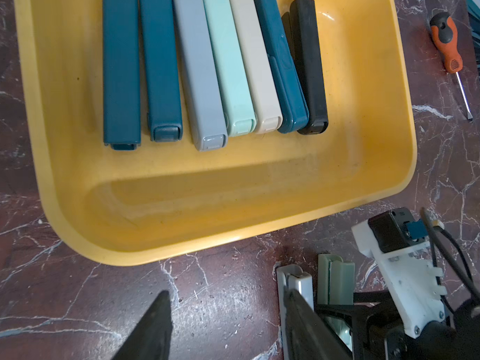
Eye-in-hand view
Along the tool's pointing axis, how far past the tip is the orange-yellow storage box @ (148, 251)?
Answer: Roughly 5 centimetres.
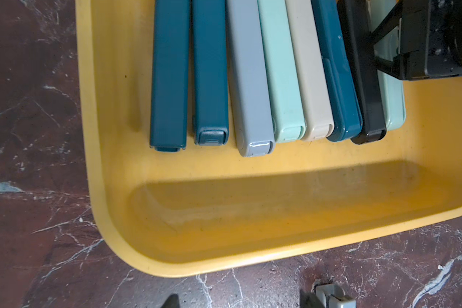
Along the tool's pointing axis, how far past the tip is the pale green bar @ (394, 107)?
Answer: Roughly 19 centimetres.
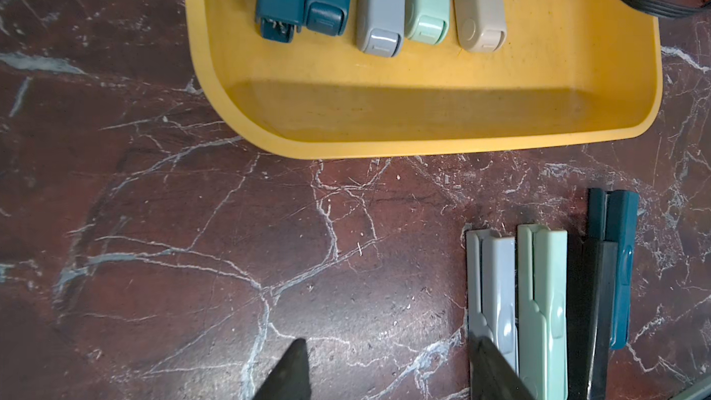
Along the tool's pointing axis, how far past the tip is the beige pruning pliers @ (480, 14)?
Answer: Roughly 21 centimetres.
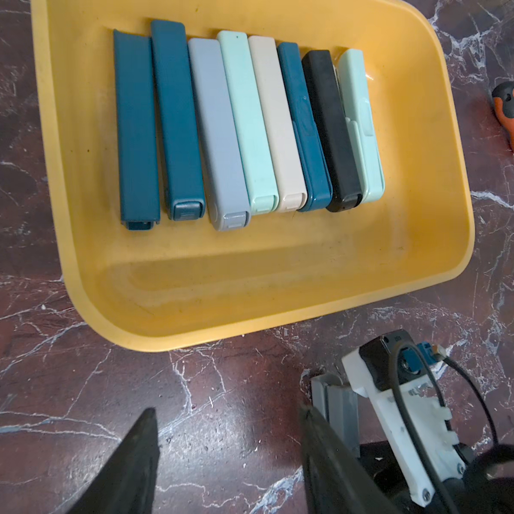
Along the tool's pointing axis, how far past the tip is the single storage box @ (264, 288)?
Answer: Roughly 16 centimetres.
